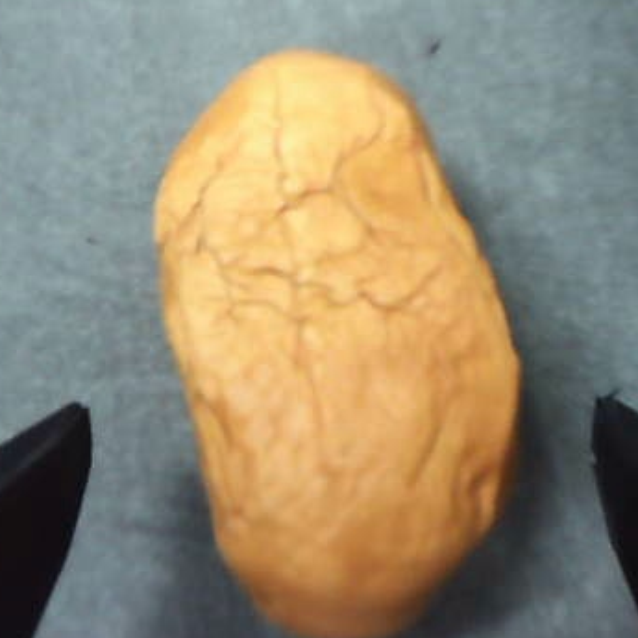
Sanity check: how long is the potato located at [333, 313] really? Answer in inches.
It comes to about 3.3 inches.
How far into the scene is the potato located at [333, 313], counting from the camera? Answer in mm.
The depth is 115 millimeters.
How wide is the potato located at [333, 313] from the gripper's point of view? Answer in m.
roughly 0.045 meters
